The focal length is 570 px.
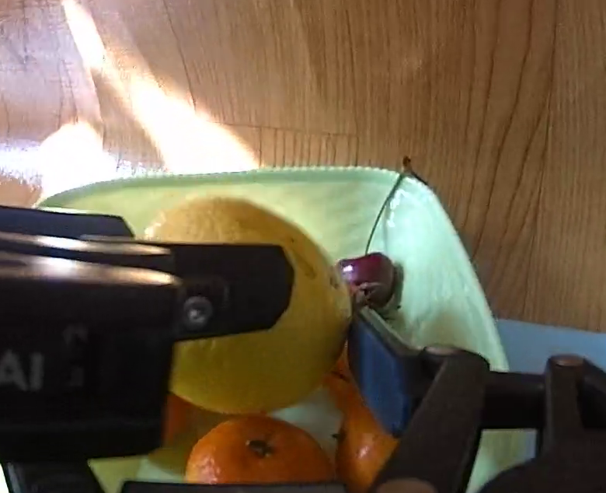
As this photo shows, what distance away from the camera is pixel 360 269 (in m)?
0.234

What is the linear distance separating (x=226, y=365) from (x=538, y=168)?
180 mm

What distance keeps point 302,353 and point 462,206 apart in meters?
0.162

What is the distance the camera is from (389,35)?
9.22 inches

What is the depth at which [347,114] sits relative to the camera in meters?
0.266

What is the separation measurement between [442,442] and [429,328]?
134mm

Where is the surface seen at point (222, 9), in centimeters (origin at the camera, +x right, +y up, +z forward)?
(-3.6, 10.9, 25.1)

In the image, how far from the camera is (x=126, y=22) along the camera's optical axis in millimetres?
274

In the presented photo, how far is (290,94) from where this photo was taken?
27.1 cm

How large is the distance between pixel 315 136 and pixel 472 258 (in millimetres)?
96

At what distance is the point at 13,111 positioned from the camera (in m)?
0.353

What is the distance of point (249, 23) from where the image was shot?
25.2 centimetres

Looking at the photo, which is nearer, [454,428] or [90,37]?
[454,428]

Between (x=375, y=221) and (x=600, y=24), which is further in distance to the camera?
(x=375, y=221)

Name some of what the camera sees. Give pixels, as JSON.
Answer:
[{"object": "small oranges", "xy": [260, 452]}]

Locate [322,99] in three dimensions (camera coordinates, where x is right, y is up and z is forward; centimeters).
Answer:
(1.0, 6.9, 26.7)

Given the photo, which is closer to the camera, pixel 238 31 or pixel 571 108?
pixel 571 108

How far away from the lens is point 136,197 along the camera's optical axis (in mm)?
254
